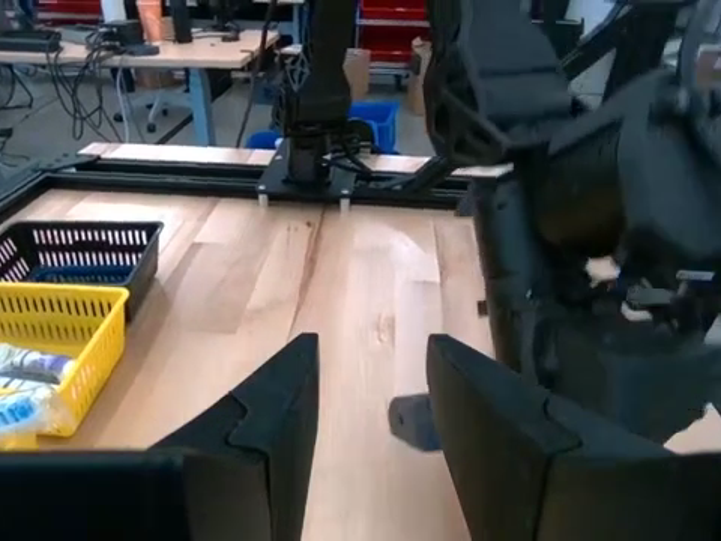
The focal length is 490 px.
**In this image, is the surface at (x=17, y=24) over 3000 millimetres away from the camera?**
No.

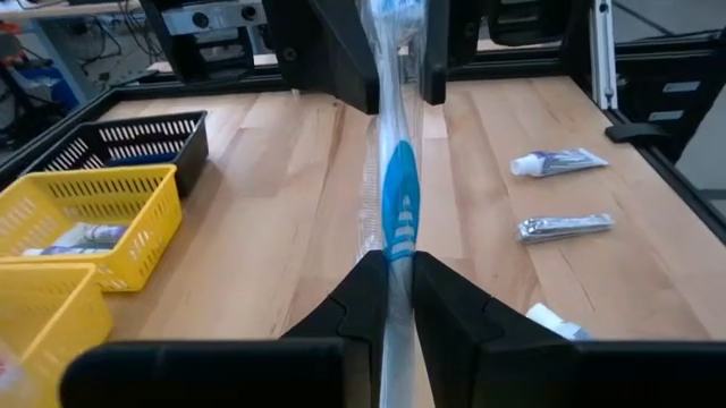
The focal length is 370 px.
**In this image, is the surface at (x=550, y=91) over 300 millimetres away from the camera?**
Yes.

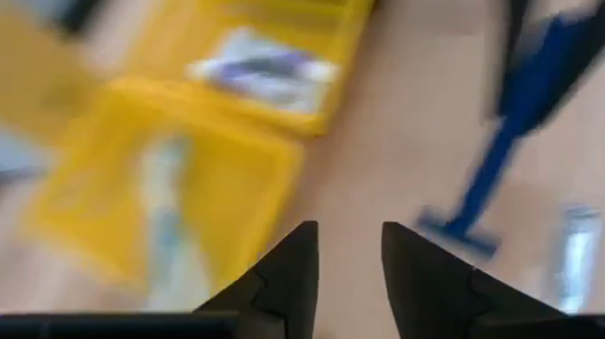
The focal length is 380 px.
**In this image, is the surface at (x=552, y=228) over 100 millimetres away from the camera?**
Yes.

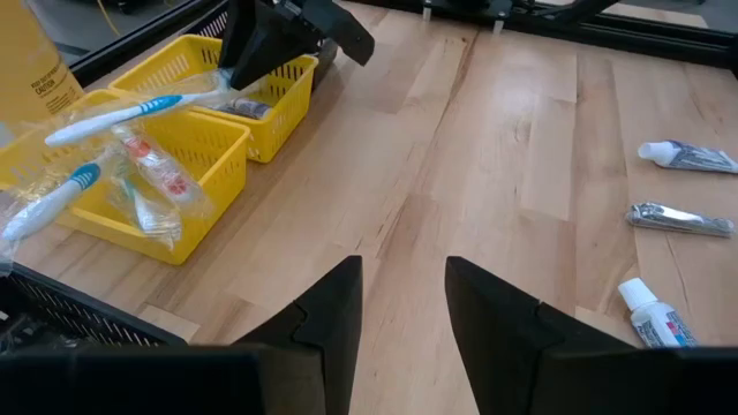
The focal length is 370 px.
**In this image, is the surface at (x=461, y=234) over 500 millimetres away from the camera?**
No.

